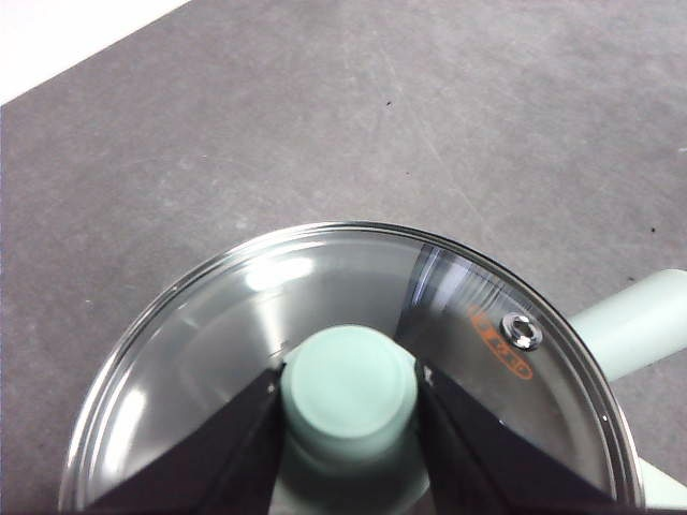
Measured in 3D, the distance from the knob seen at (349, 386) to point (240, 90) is 41 cm.
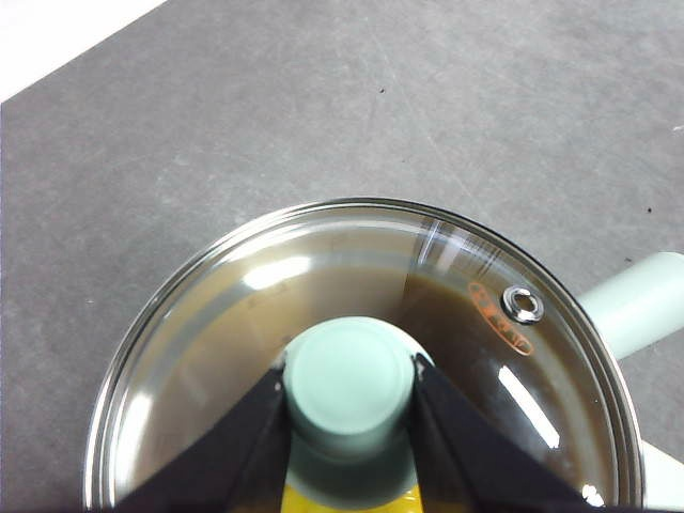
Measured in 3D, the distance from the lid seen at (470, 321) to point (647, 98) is 38 cm.
